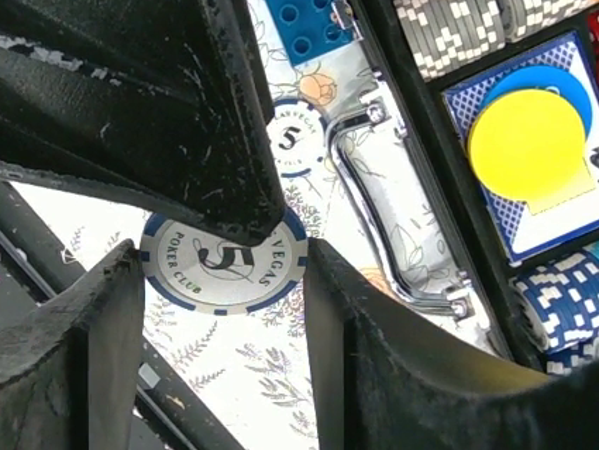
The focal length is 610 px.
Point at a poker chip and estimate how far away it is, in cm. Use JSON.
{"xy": [298, 124], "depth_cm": 30.7}
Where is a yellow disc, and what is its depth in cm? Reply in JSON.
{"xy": [526, 146], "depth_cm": 26.8}
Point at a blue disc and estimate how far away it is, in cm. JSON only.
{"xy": [543, 76], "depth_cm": 26.7}
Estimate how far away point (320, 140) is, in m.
0.31
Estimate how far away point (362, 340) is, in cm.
8.3
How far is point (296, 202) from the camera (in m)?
0.32
